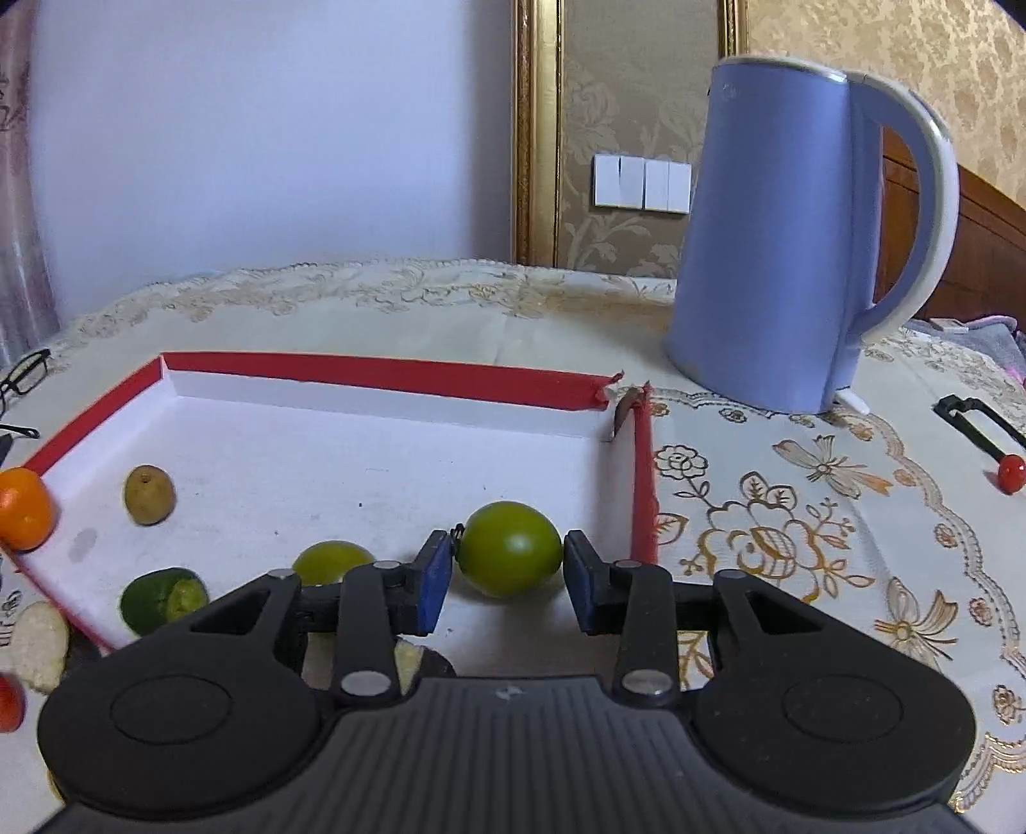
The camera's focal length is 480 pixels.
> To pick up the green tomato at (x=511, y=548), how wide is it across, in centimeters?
3.0 centimeters
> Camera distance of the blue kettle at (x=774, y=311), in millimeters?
250 millimeters
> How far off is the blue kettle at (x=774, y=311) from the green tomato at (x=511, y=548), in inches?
8.8 inches
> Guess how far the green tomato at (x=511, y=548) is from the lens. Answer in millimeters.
131 millimeters
